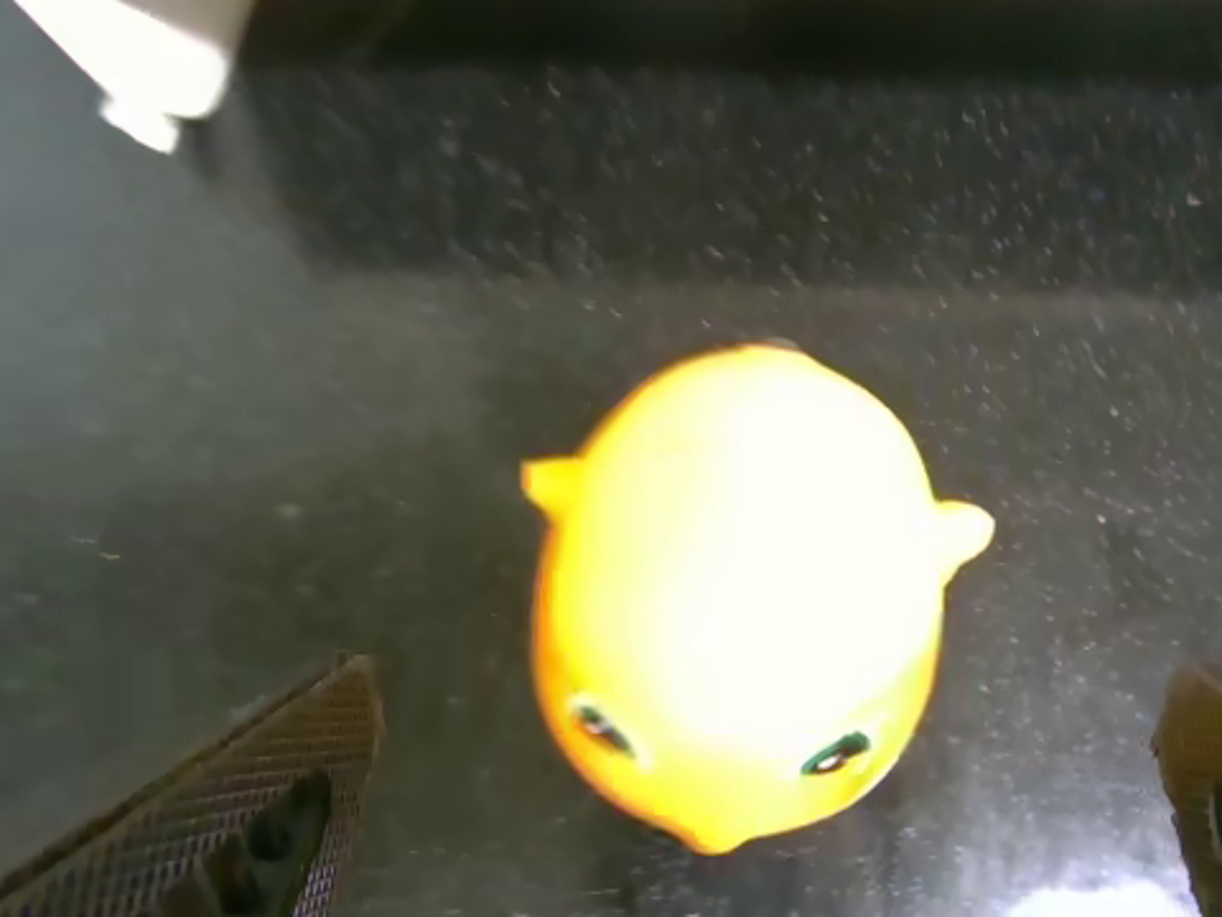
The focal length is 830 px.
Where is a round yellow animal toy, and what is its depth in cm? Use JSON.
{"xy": [737, 612], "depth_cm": 9.7}
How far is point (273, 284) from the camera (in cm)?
27.8
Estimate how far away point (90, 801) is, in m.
0.068
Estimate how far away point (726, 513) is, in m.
0.101
